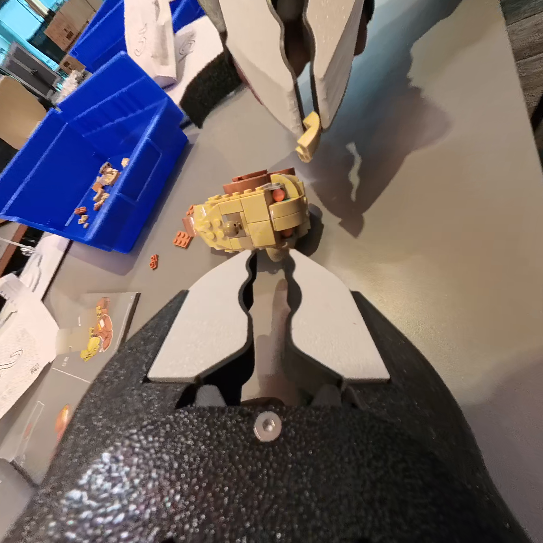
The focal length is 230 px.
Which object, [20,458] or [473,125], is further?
[20,458]

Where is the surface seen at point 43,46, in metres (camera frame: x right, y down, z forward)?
(-1.890, -1.866, 1.890)

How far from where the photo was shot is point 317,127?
0.10m

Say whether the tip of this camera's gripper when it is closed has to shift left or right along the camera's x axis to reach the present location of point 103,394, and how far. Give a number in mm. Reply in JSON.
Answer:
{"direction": "left", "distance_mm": 42}

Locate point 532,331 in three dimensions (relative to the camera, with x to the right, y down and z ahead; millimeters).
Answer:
(113, 26, 99)

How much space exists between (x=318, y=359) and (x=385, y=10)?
0.33m

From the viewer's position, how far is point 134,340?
0.237 ft

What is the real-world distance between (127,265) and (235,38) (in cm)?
26.3

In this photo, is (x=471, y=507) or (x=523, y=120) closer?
(x=471, y=507)

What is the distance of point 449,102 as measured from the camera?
0.15 metres

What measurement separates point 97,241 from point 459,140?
32.5 cm

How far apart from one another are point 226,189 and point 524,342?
17.5 cm

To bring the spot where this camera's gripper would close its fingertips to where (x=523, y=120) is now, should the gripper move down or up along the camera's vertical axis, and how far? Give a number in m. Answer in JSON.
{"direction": "up", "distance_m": 0.074}

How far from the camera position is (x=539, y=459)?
8.6cm

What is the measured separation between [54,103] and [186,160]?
8.008 feet

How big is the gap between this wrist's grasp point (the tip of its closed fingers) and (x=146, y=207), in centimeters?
23.3

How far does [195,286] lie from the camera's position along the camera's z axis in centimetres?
9.6

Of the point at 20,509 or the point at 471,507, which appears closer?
the point at 471,507

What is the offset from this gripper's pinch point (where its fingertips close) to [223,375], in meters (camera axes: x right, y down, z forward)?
(-0.013, 0.042, -0.076)

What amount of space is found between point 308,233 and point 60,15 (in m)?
2.80

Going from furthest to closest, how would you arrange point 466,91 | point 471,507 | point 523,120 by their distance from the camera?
point 466,91 → point 523,120 → point 471,507

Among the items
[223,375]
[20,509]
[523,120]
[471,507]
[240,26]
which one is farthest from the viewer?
[20,509]

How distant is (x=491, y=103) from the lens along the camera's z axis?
14.1 cm

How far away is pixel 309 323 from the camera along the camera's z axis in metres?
0.08

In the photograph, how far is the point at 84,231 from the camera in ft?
1.26

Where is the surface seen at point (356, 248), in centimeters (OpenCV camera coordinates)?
(5.6, -1.5, 15.0)

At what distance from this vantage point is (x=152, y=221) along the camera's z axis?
295 millimetres
